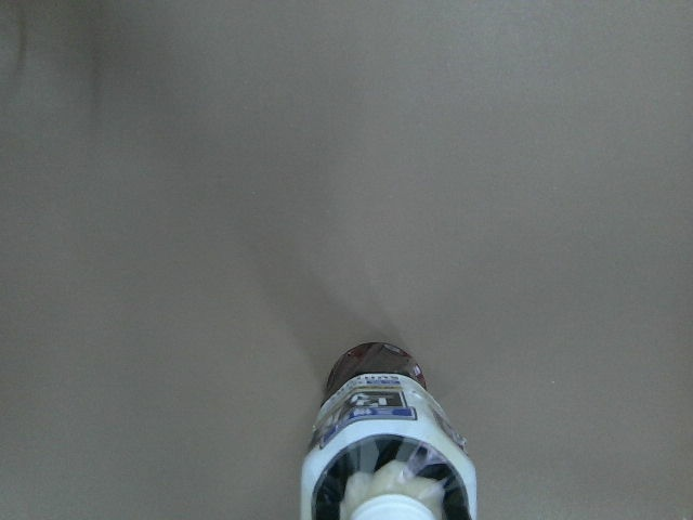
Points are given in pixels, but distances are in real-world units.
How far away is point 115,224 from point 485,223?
25.6 centimetres

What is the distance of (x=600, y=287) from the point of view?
0.336 m

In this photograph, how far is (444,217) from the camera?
341 millimetres

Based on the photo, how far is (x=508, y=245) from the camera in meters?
0.339

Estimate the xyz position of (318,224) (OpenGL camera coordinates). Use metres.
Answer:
(-0.020, 0.023, -0.344)

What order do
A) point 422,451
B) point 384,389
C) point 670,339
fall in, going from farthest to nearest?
point 670,339
point 384,389
point 422,451

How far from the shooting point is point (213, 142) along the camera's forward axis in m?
0.349

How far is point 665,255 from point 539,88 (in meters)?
0.140

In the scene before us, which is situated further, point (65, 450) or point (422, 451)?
point (65, 450)

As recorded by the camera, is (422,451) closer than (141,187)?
Yes

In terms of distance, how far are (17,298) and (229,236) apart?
15.6 cm

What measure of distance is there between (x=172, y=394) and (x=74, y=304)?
94mm

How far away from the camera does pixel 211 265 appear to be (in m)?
0.346

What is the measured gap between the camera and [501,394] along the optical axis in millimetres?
336

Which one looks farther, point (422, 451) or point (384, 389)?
point (384, 389)

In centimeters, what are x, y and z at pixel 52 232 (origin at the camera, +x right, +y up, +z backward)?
(-20.8, 1.8, -35.1)

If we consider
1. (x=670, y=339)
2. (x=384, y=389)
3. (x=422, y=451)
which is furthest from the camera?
(x=670, y=339)

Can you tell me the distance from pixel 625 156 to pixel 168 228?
0.316 meters

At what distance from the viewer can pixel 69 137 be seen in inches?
13.90

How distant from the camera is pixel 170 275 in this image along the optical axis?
34.7cm

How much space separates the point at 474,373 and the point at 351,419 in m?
0.155

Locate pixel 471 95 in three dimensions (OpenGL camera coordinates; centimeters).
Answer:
(8.5, 11.1, -34.3)

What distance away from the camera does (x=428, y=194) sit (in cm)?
34.2
